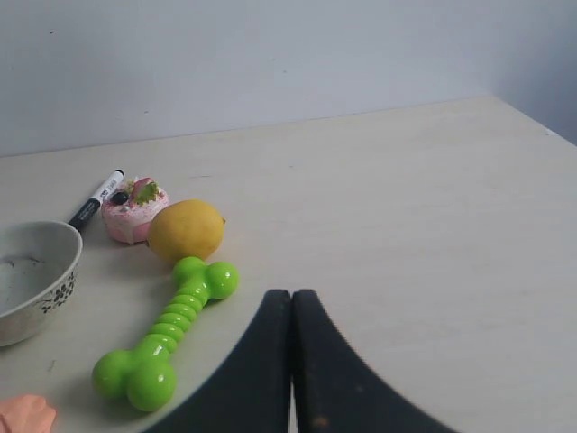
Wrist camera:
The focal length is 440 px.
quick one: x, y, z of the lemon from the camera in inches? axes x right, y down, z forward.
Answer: (-3.4, 1.0, 15.2)
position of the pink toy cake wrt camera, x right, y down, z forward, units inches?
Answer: (-6.0, 0.3, 17.3)
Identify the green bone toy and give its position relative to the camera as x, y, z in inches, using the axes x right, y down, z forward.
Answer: (-3.7, 4.4, 11.3)
